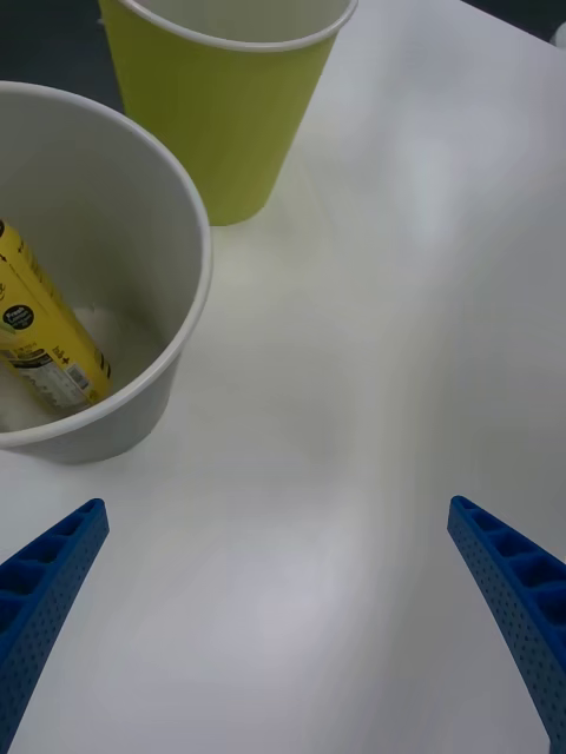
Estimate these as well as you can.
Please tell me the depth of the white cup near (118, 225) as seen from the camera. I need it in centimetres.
34.6
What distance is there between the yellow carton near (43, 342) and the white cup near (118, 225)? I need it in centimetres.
10.3
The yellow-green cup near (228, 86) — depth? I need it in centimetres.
33.8
